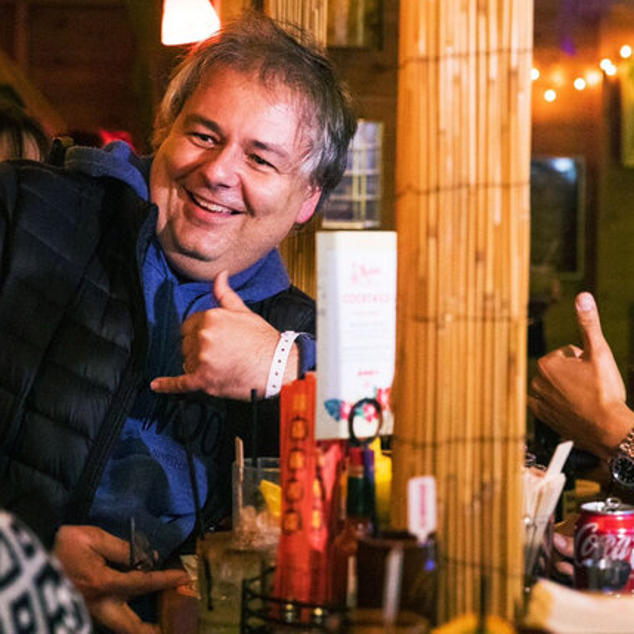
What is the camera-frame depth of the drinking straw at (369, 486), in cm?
160.4
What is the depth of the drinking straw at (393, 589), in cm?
131.3
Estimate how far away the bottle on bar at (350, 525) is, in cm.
160.9
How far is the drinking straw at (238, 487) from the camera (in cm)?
192.2
